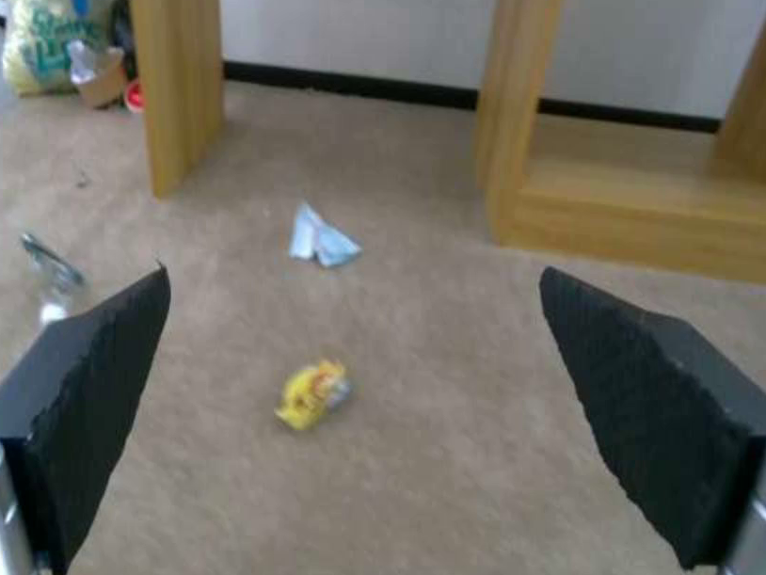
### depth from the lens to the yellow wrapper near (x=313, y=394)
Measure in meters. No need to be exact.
0.57 meters

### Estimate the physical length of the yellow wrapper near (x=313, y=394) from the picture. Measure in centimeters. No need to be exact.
11 centimeters

